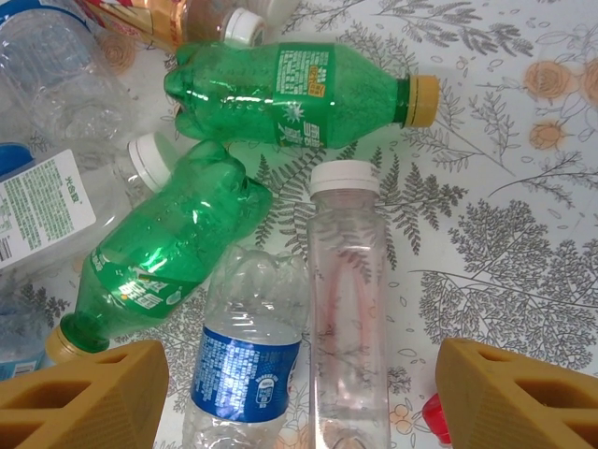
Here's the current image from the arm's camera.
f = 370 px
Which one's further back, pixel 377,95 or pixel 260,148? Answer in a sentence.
That would be pixel 260,148.

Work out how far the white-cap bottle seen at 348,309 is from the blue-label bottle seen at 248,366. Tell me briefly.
Roughly 0.062 meters.

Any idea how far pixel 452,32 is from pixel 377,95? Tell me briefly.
Estimated: 0.100 meters.

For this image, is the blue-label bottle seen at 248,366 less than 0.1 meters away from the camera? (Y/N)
N

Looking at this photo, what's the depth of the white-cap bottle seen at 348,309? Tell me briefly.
0.204 meters, roughly.

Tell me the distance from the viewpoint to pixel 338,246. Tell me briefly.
0.200 meters, roughly.

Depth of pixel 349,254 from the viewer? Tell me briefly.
About 0.200 meters from the camera.

